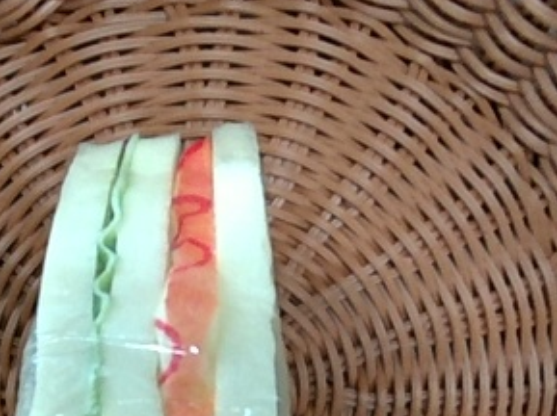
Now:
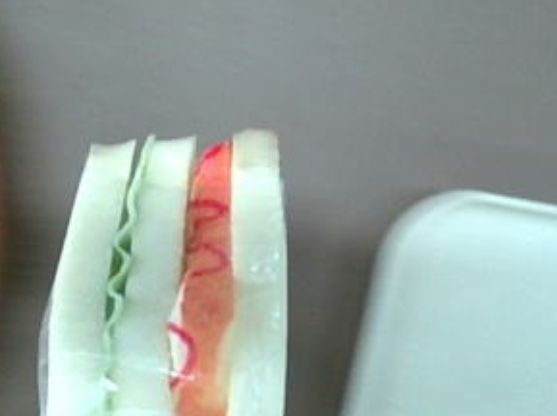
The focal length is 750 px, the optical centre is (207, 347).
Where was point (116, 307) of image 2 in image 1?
moved
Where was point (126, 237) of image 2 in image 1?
moved
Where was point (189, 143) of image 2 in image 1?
moved
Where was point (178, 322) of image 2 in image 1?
moved
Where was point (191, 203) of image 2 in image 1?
moved
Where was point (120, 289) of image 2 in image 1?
moved
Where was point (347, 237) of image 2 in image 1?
out of view
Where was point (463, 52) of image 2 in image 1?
out of view
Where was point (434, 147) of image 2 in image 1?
out of view
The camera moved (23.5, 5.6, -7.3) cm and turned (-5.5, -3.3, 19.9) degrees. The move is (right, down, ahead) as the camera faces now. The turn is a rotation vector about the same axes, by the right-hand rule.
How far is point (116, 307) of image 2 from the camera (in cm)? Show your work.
In image 1: it moved, so can't triangulate
Depth ≈ 15.6 cm
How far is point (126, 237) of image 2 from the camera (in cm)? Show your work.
In image 1: it moved, so can't triangulate
Depth ≈ 16.8 cm
